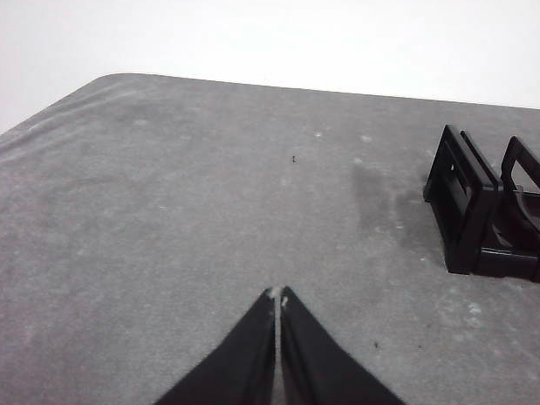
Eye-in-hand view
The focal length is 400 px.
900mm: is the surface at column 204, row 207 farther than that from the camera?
No.
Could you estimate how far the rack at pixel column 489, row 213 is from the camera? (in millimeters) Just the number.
284
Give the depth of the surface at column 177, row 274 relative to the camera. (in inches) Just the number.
11.8
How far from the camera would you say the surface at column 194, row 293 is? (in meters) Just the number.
0.283
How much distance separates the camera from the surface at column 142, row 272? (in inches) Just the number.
11.8
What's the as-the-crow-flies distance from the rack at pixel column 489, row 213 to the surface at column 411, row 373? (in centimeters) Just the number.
12.9
